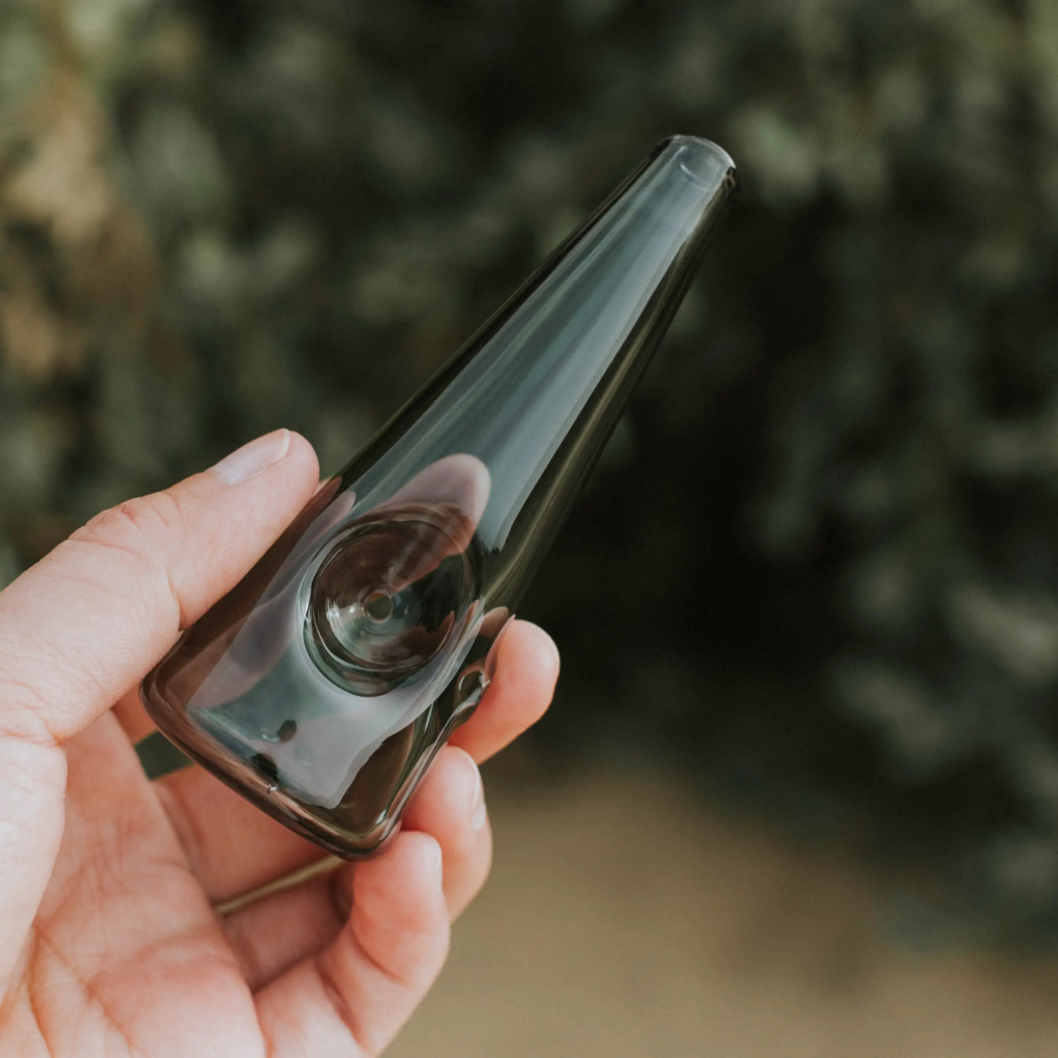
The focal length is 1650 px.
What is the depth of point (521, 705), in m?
0.266
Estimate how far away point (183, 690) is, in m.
0.221
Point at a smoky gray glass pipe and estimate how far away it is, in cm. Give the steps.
Location: (433, 528)
Edge pixels: (242, 792), (718, 147)
Size in the image = sqrt((718 - 242)^2 + (792 - 147)^2) = 802 px
True size: about 11.0 cm
Distance = focal length * true size / size in the image = 1650 * 11.0 / 802 = 22.6 cm
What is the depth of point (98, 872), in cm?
25.6
